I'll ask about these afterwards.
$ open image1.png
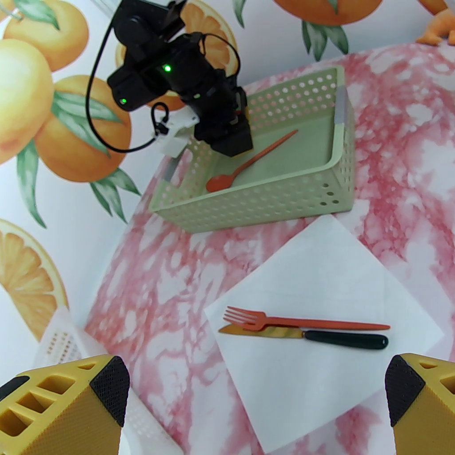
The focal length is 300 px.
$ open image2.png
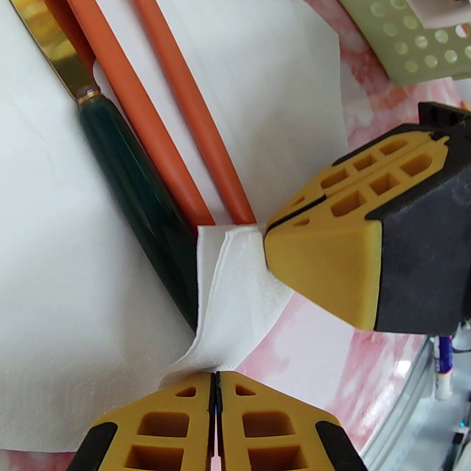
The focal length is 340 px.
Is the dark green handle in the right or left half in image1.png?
right

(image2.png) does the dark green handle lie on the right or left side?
left

